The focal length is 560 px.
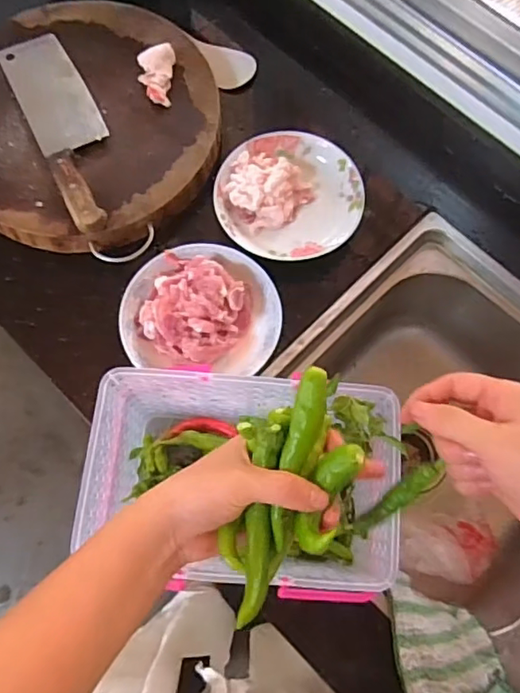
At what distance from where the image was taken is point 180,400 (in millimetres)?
574

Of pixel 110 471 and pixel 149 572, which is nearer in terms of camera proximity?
pixel 149 572

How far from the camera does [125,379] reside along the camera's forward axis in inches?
20.43

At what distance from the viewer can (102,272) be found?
2.200 ft

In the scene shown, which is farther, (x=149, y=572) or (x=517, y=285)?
(x=517, y=285)

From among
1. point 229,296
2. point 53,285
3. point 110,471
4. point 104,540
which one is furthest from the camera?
point 53,285

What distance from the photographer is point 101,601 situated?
0.334 m

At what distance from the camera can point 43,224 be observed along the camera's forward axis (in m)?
0.658

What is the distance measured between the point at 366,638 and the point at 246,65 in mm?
719

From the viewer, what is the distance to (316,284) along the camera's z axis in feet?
2.285

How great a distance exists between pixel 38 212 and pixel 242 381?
337mm

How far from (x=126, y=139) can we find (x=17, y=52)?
191 mm

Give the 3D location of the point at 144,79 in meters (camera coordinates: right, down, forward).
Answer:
(-0.145, -0.334, 0.705)

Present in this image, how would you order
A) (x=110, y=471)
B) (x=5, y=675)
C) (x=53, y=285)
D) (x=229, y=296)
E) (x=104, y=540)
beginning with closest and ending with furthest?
(x=5, y=675)
(x=104, y=540)
(x=110, y=471)
(x=229, y=296)
(x=53, y=285)

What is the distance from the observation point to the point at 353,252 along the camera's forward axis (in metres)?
0.699

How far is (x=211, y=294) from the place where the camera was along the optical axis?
23.68 inches

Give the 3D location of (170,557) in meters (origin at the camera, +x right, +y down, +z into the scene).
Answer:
(-0.058, 0.138, 0.366)

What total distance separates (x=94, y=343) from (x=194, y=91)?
13.52 inches

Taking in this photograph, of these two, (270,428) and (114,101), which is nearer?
(270,428)

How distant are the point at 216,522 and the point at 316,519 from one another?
0.213 feet

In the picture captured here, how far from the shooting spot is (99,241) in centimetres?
65.8

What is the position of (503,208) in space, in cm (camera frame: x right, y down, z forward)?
(31.4, -17.8, 72.6)

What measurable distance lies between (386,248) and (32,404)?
3.343ft
